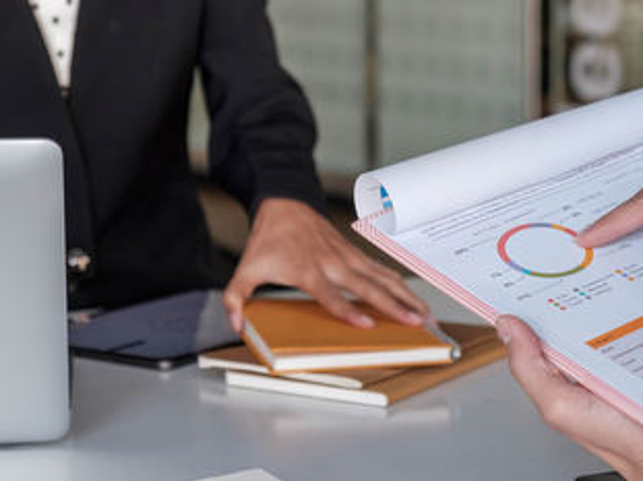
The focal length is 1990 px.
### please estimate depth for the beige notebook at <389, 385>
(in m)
1.25

